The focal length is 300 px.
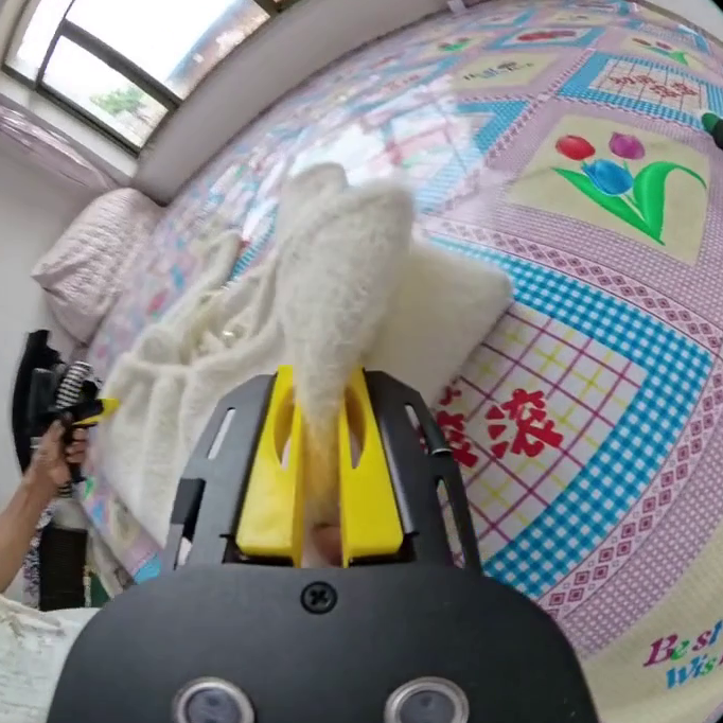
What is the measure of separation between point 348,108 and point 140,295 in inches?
40.09

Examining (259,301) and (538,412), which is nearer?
(538,412)

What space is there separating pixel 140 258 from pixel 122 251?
0.839 feet

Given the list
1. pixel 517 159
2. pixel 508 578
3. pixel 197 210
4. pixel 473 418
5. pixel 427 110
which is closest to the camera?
pixel 508 578

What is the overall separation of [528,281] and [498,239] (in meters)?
0.055

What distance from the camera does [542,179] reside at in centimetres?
23.6

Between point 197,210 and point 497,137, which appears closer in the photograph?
point 497,137

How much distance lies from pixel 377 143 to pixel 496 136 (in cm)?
21.4

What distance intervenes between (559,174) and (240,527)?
1.168 feet

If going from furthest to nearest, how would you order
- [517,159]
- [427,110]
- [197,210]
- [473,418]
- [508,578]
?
[197,210]
[427,110]
[517,159]
[473,418]
[508,578]

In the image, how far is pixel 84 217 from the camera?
1370 millimetres

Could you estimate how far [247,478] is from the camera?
0.231ft

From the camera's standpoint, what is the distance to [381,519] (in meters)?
0.065

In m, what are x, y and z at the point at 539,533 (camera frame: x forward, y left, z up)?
(0.143, -0.108, -0.099)

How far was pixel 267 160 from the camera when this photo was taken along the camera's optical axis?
2.407 ft

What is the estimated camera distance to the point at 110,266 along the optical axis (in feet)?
4.785

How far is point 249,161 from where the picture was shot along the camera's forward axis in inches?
34.17

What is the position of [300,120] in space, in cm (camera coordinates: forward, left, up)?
(77.8, 17.6, 78.2)

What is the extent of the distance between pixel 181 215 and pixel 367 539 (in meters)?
1.591

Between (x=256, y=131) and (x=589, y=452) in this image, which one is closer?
(x=589, y=452)

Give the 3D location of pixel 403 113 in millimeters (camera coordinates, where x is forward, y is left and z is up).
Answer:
(436, -87, 445)

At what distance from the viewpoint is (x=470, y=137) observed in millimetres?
317

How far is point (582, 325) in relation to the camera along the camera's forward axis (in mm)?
176
